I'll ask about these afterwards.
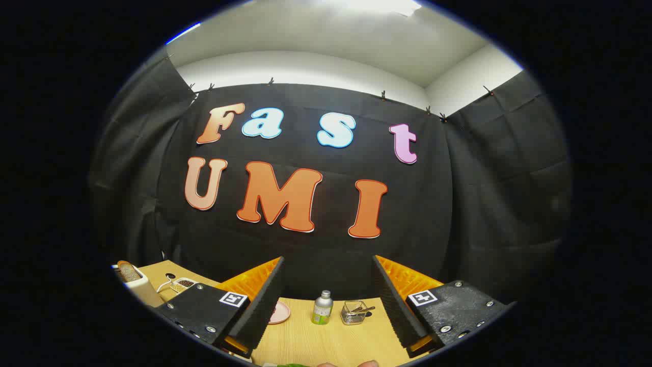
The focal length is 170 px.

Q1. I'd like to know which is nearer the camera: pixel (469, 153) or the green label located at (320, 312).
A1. The green label located at (320, 312) is nearer.

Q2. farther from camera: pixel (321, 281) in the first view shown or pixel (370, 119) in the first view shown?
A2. Pixel (370, 119) in the first view shown, it's more distant.

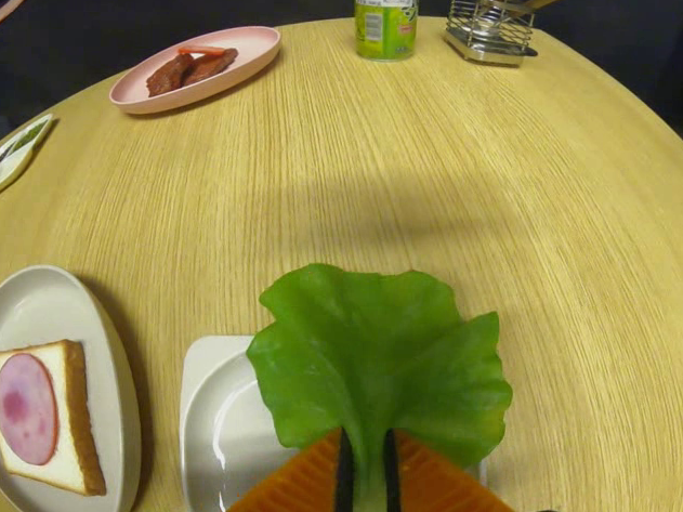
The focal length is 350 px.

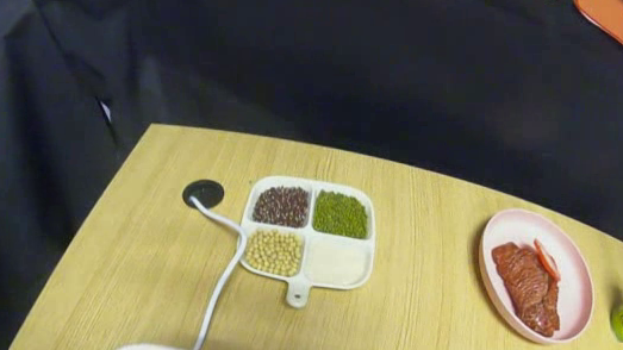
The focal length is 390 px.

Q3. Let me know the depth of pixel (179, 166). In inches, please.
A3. Looks like 22 in.

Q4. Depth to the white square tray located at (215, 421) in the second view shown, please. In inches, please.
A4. Estimated at 6 in.

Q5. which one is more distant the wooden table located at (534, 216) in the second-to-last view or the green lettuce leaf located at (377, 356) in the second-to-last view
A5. That's the wooden table.

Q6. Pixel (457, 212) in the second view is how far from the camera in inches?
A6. About 8 in.

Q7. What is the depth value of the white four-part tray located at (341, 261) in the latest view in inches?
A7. About 17 in from the camera.

